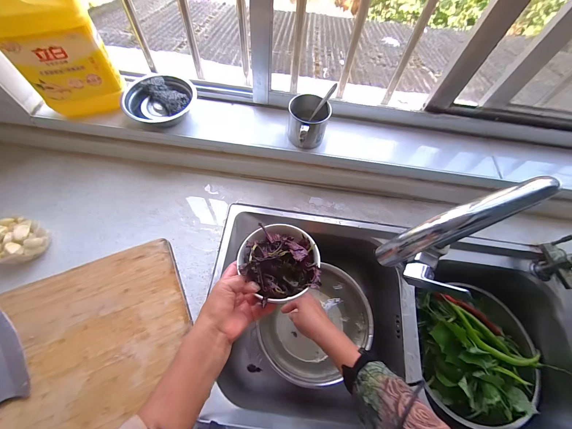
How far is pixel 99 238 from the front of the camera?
0.516 metres

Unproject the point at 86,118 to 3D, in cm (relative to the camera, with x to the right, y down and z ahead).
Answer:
(-42.7, -20.5, 55.9)

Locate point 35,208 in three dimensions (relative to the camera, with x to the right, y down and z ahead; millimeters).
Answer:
(-518, -12, 540)

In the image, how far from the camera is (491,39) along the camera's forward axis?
1.454 feet

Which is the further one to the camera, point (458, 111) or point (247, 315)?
point (458, 111)

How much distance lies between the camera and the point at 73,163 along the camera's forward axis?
61.9cm

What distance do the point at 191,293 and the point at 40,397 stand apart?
0.820 ft

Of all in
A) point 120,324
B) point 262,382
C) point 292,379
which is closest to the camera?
point 120,324

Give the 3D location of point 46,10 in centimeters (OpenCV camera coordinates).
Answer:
(-37.5, -32.0, 40.9)

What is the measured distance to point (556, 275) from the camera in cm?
55.0

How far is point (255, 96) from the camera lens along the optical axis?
22.70 inches

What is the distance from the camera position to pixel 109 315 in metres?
0.441

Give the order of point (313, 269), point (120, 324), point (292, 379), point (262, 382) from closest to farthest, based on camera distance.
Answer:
point (313, 269) → point (120, 324) → point (292, 379) → point (262, 382)

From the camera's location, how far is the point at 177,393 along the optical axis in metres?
0.285

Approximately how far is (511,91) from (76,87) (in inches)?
33.77

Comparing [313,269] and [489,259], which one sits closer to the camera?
[313,269]

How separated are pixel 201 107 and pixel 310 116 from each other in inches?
9.66

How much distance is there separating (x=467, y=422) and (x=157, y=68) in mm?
1028

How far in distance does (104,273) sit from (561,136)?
3.421 ft

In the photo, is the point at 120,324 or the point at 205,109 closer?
the point at 120,324

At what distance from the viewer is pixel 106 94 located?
52.7cm

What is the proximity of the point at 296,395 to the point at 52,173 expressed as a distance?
0.768 m

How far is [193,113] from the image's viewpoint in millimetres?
580
